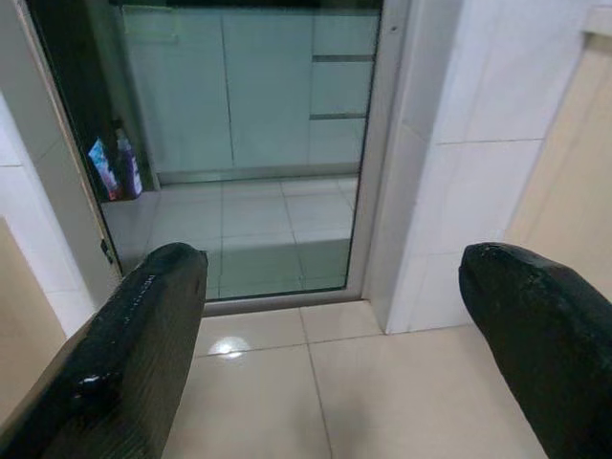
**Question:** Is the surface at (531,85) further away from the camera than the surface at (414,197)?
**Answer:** No.

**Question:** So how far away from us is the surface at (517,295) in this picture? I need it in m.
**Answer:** Roughly 0.078 meters.

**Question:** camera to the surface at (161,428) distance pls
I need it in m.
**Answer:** I'd say 0.072 meters.

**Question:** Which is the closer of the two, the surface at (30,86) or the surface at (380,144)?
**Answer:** The surface at (30,86).

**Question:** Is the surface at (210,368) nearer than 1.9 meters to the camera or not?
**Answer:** Yes.

